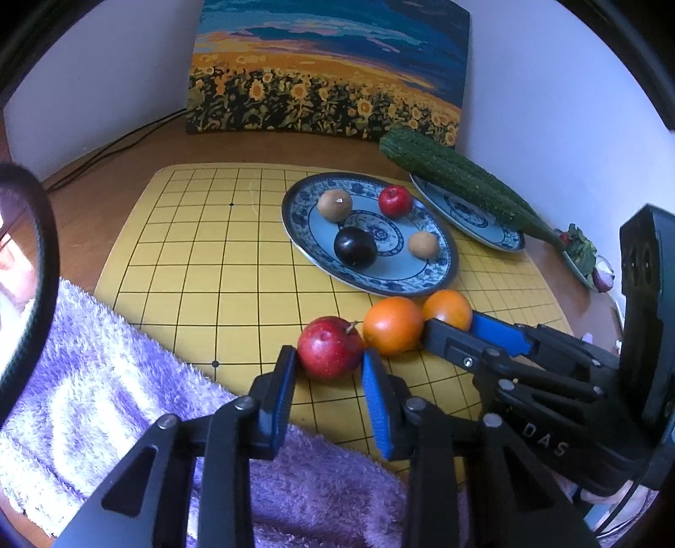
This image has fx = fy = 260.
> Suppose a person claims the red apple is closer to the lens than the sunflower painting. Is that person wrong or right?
right
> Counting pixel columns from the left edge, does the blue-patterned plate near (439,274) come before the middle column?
no
